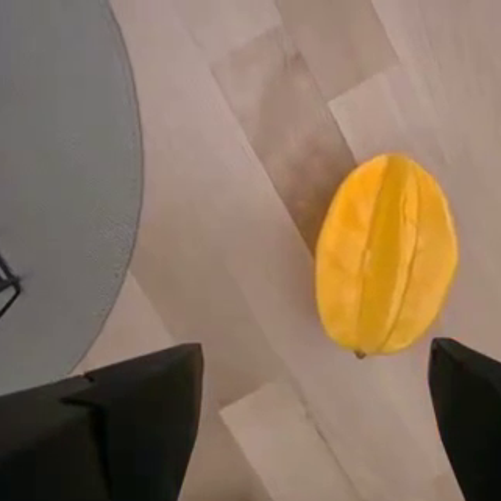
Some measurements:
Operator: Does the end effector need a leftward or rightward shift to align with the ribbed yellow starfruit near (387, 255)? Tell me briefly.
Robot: To grasp the ribbed yellow starfruit near (387, 255), the jaws have to slide right.
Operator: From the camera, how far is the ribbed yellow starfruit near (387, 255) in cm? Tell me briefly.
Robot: The z-distance from the camera to the ribbed yellow starfruit near (387, 255) is 24 centimeters.
